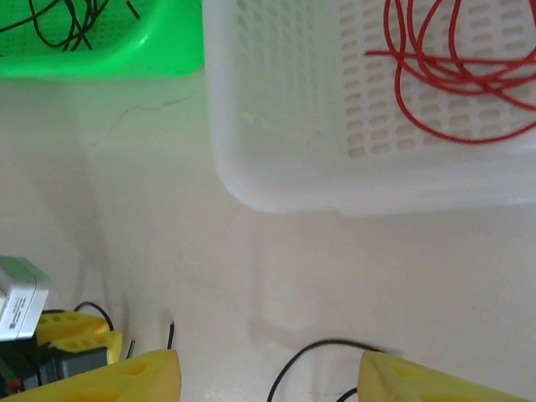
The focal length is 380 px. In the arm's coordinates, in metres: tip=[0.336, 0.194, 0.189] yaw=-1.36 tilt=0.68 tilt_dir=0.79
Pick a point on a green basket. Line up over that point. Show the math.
Green basket: at (161, 44)
Where the gripper would land: (373, 306)
Offset right in the picture ≈ -0.119 m
Offset up in the picture ≈ 0.167 m
Picture right, in the arm's axes = (cos(yaw), sin(yaw)) = (cos(-1.36), sin(-1.36)) = (0.209, -0.978)
Picture up, in the arm's axes = (-sin(yaw), cos(yaw)) = (0.978, 0.209)
Move = offset right * picture right + offset up * picture up = -0.119 * (0.209, -0.978) + 0.167 * (0.978, 0.209) = (0.138, 0.151) m
Goal = tip + move = (0.336, 0.194) + (0.138, 0.151) = (0.474, 0.345) m
Distance to move = sqrt(0.138^2 + 0.151^2) = 0.205 m
Lined up before the move (within 0.02 m)? 0.205 >= 0.02, so no
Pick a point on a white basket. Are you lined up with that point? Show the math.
White basket: at (312, 135)
Where the gripper would land: (373, 306)
Offset right in the picture ≈ -0.030 m
Offset up in the picture ≈ 0.108 m
Picture right, in the arm's axes = (cos(yaw), sin(yaw)) = (cos(-1.36), sin(-1.36)) = (0.209, -0.978)
Picture up, in the arm's axes = (-sin(yaw), cos(yaw)) = (0.978, 0.209)
Move = offset right * picture right + offset up * picture up = -0.030 * (0.209, -0.978) + 0.108 * (0.978, 0.209) = (0.099, 0.052) m
Goal = tip + move = (0.336, 0.194) + (0.099, 0.052) = (0.435, 0.246) m
Distance to move = sqrt(0.099^2 + 0.052^2) = 0.112 m
Lined up (within 0.02 m)? 0.112 >= 0.02, so no
